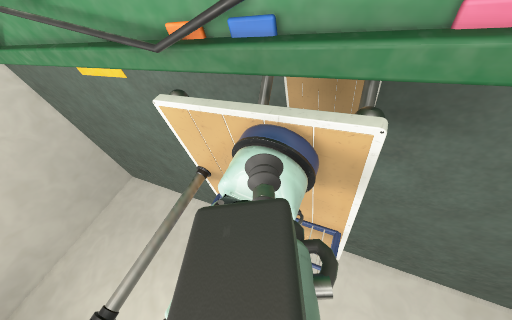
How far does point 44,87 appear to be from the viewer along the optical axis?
10.702 feet

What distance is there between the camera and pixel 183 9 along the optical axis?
15.53 inches

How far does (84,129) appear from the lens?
407.7cm

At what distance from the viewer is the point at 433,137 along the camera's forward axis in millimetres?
1310

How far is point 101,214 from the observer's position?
4917 mm

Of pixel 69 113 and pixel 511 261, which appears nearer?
pixel 511 261

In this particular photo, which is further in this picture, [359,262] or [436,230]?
[359,262]

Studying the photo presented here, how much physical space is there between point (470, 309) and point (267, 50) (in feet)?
13.709

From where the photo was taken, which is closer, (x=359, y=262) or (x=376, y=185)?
(x=376, y=185)

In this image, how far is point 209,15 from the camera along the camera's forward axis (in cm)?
32.2

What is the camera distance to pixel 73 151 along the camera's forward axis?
4228 millimetres

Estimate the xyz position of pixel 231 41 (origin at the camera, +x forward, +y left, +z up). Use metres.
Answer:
(0.375, 0.043, 0.210)

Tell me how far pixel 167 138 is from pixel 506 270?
3984 mm

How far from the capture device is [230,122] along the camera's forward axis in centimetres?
41.7

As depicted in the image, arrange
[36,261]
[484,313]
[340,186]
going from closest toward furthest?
[340,186] < [484,313] < [36,261]

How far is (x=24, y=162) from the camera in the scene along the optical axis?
11.886 ft

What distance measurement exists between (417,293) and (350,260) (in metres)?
0.886

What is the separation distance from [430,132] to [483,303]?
309.4cm

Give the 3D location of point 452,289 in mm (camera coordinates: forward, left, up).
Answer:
(2863, -2667, -1758)

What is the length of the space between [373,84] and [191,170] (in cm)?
309.0

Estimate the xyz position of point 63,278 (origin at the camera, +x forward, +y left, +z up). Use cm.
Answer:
(410.6, 374.6, -230.6)

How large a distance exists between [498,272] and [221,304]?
341.6 cm

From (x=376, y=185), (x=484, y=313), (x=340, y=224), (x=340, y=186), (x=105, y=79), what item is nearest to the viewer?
(x=340, y=186)
